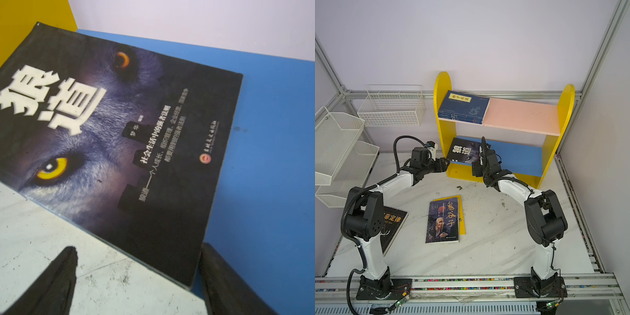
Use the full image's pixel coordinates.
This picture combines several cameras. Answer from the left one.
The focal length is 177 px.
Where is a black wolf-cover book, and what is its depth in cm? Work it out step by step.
Location: (103, 136)
Endpoints: (62, 218), (156, 53)
Apparent span = √((156 − 62)² + (218 − 53)²) = 190 px
Actual span ≈ 14.7 cm
Depth = focal length × actual span / apparent span = 177 × 14.7 / 190 = 13.7 cm
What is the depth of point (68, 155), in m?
0.125
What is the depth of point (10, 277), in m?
0.237
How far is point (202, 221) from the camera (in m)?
0.096
